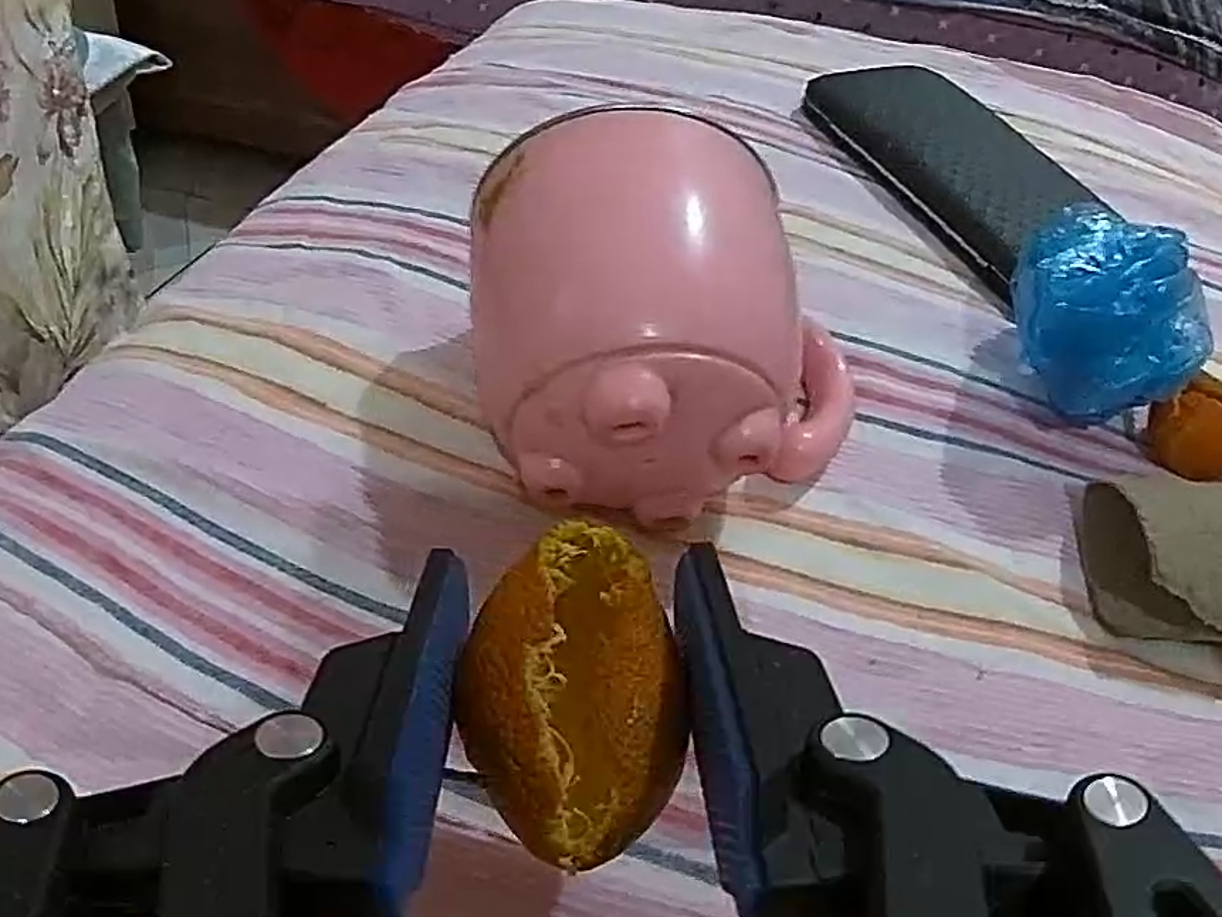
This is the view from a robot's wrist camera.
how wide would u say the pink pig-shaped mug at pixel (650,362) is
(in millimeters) 71
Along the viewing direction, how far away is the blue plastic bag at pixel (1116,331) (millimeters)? 195
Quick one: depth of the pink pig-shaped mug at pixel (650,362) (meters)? 0.16
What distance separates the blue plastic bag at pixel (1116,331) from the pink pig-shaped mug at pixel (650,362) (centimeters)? 13
